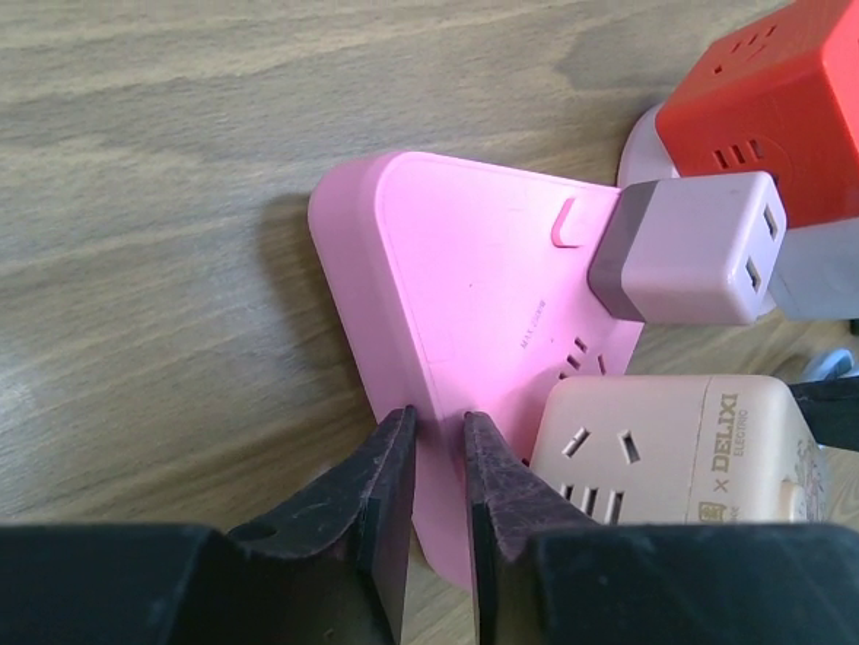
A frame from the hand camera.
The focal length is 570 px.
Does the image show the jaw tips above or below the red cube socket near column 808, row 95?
Below.
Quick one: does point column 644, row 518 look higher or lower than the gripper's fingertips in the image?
Lower.
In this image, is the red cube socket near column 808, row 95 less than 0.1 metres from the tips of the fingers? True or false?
False.
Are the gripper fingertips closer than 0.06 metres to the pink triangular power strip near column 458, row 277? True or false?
True.
